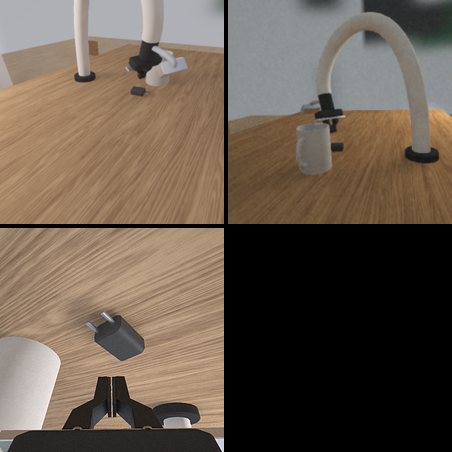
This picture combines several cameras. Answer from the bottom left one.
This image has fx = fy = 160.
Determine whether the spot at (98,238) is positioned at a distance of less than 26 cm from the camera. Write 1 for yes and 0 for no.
1
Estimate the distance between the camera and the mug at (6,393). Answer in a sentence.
From where the picture was taken, the mug at (6,393) is about 14.9 cm away.
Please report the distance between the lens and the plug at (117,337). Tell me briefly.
The plug at (117,337) is at a depth of 14.9 cm.
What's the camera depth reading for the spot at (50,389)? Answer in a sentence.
From the lens, the spot at (50,389) is about 19.2 cm away.
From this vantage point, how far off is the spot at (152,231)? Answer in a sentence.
The spot at (152,231) has a depth from the camera of 10.5 cm.
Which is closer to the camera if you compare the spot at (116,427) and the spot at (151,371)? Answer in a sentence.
Checking the spot at (116,427) against the spot at (151,371), the one with less depth is the spot at (151,371).
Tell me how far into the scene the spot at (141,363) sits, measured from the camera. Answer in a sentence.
From where the picture was taken, the spot at (141,363) is about 21.9 cm away.
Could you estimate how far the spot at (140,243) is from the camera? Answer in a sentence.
The spot at (140,243) lies at roughly 11.0 cm from the camera.
